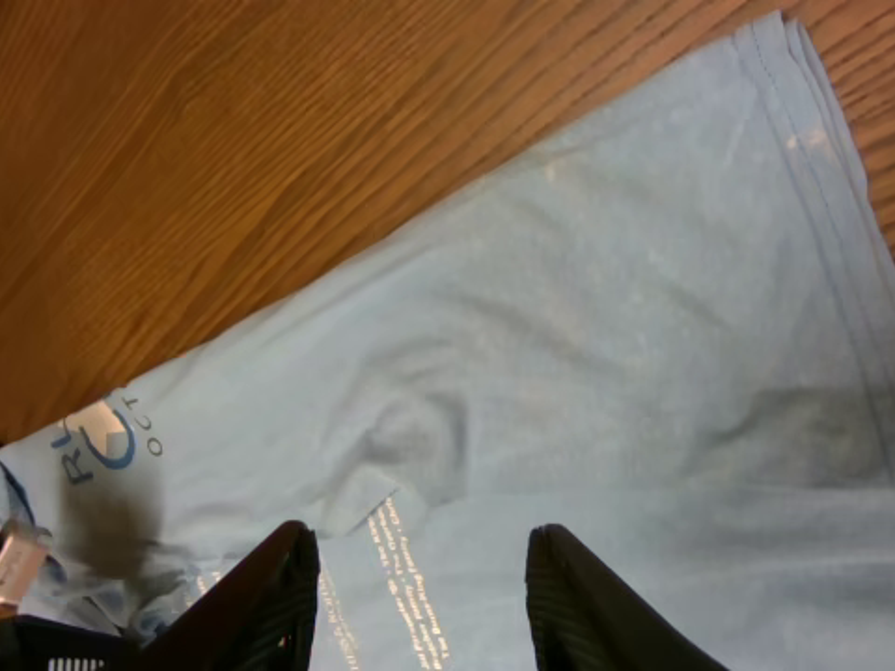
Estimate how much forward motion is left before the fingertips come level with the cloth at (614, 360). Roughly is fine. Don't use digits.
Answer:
Six inches.
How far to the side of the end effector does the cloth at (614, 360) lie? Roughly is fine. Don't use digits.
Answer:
Right three inches.
